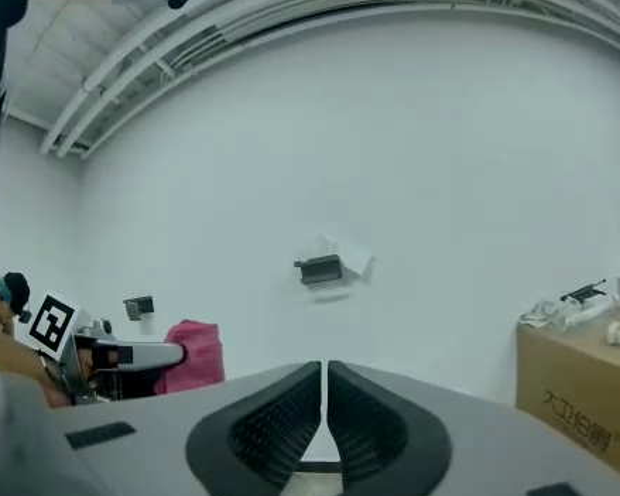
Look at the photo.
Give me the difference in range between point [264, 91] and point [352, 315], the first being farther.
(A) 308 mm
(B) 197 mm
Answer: B
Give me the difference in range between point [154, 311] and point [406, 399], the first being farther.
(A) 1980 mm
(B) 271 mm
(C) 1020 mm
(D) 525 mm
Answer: C
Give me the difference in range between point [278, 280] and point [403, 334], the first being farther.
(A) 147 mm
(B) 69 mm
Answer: A
